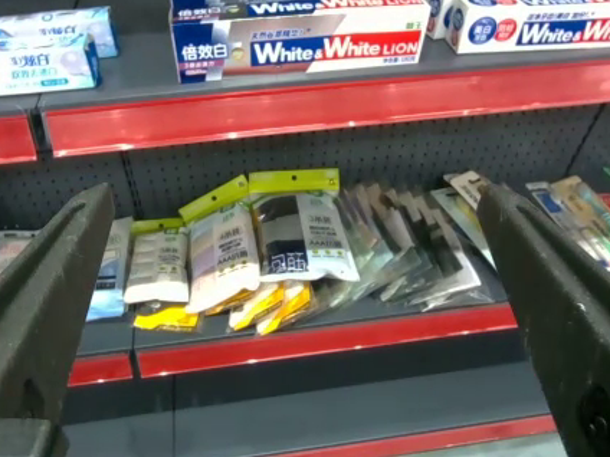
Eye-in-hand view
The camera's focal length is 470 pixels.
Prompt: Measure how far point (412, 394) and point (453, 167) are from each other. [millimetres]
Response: Around 469 mm.

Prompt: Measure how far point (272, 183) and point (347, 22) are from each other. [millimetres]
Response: Around 414 mm.

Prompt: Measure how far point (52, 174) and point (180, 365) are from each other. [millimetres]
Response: Around 380 mm.

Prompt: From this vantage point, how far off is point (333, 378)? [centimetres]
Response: 102.4 cm or so.

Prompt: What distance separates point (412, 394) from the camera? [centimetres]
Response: 101.6 cm.

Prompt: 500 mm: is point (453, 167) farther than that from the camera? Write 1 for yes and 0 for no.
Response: 1

